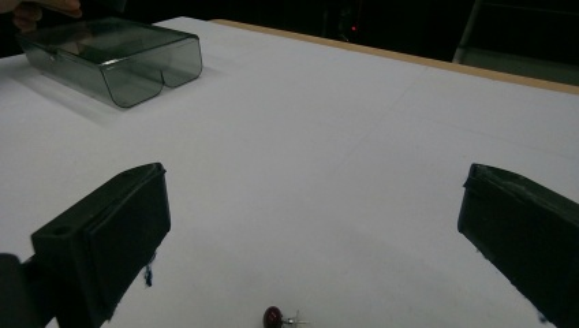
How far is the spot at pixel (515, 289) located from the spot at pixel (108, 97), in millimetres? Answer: 359 mm.
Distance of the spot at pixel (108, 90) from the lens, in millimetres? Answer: 283 mm.
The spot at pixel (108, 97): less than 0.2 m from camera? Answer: No.
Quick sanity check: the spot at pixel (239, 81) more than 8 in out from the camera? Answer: Yes.
